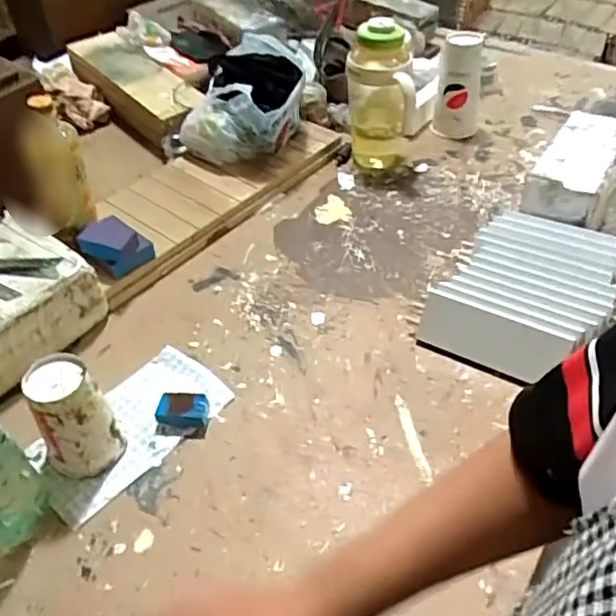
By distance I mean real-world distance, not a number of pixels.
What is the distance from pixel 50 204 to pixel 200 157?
29.9cm

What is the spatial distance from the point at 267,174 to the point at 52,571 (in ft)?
2.37

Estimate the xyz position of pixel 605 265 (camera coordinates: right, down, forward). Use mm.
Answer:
(380, -55, 790)

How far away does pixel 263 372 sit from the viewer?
0.78m

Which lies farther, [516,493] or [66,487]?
[66,487]

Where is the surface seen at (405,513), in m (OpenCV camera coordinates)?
(0.069, 0.145, 0.437)

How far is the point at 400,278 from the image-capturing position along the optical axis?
89.5 cm

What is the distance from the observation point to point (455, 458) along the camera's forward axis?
663mm

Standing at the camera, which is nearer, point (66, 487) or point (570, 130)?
point (66, 487)

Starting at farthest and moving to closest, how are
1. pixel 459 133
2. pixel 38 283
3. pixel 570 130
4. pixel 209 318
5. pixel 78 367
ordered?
pixel 459 133 > pixel 570 130 > pixel 209 318 > pixel 38 283 > pixel 78 367

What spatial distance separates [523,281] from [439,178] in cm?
37.5

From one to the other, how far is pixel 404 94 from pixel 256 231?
35.5 cm

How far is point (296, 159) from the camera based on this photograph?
1.13m

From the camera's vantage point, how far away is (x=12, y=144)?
2.810 ft

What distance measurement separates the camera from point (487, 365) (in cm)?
74.4

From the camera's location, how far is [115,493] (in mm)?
663

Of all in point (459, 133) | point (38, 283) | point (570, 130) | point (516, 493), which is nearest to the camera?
point (516, 493)

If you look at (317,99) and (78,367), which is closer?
(78,367)

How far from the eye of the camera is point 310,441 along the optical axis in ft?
2.27

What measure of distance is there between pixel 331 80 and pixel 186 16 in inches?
21.65

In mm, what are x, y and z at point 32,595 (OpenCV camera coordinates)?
(-262, 273, 589)

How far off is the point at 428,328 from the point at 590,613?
54.1cm

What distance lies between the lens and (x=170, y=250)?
911mm
